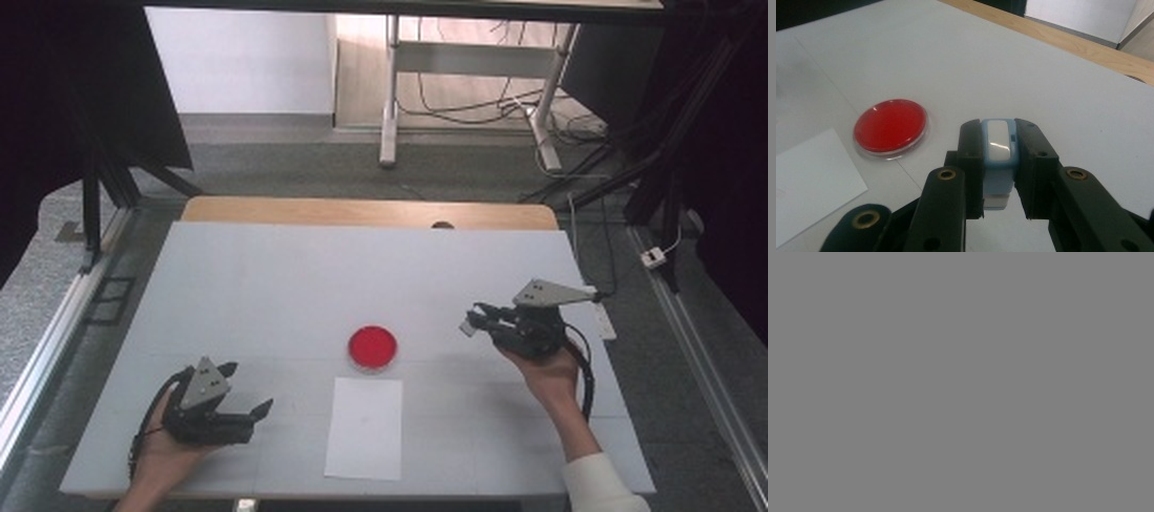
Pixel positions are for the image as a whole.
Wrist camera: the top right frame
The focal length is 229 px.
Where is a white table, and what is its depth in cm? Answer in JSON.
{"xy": [1049, 73], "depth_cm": 32.0}
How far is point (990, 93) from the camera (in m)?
0.296
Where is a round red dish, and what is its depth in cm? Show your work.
Location: (890, 126)
Opposite edges: (854, 127), (925, 127)
Size in pixels = 925 - 854 = 71 px
Real size ≈ 7.7 cm
Depth = focal length * real size / size in pixels = 229 * 7.7 / 71 = 24.8 cm
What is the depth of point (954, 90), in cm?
30.2
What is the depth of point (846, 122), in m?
0.270
